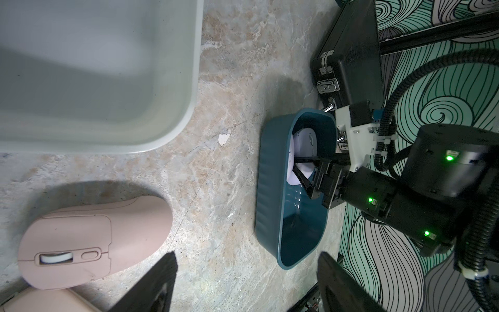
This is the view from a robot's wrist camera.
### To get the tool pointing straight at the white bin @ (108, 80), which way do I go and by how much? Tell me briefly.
4.7 inches to the left and 3.0 inches up, roughly.

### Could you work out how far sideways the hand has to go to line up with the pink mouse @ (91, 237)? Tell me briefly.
Estimate: 4.8 inches to the left.

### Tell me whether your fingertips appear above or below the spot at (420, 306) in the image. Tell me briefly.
In the image, the fingertips are above the spot at (420, 306).

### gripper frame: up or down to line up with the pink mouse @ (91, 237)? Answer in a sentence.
In the gripper's frame, pointing straight at the pink mouse @ (91, 237) requires the gripper to move down.

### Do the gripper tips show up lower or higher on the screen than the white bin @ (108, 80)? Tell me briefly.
The gripper tips are lower in the picture.

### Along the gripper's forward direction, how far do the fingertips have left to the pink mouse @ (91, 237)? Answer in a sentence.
The pink mouse @ (91, 237) is 1.3 inches ahead.

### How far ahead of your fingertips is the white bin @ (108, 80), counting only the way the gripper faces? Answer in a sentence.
It's 4.1 inches.

